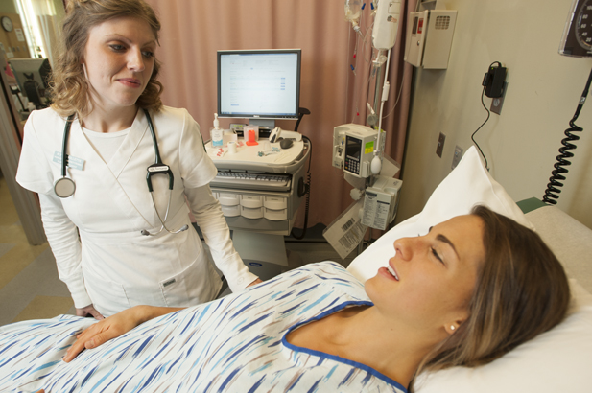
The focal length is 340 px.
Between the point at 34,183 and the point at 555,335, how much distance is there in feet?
4.67

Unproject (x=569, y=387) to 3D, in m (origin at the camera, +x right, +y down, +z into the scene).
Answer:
(0.48, 0.34, 0.63)

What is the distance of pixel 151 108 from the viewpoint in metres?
1.09

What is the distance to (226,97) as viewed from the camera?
85.7 inches

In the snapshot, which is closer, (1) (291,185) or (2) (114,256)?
(2) (114,256)

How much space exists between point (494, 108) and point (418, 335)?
934 mm

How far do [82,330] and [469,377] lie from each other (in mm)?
1078

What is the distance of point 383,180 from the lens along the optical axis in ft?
6.02

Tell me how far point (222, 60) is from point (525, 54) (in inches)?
63.0

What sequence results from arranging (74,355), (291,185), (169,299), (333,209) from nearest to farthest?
(74,355), (169,299), (291,185), (333,209)

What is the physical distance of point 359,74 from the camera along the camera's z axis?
2.29m

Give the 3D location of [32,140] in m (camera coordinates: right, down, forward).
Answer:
(-0.84, -0.18, 1.00)

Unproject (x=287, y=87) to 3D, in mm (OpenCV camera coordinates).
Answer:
(-62, -681, 2116)

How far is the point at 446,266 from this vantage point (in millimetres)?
785

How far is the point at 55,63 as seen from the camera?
99 cm

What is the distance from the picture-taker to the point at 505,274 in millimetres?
726

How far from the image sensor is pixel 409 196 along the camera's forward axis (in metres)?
2.34

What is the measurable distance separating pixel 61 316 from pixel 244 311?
26.7 inches

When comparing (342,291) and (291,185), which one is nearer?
(342,291)

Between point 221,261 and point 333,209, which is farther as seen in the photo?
point 333,209

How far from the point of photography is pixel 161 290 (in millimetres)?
1140

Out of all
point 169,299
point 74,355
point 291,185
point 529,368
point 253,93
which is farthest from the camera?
point 253,93

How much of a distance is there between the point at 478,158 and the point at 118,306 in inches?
50.9
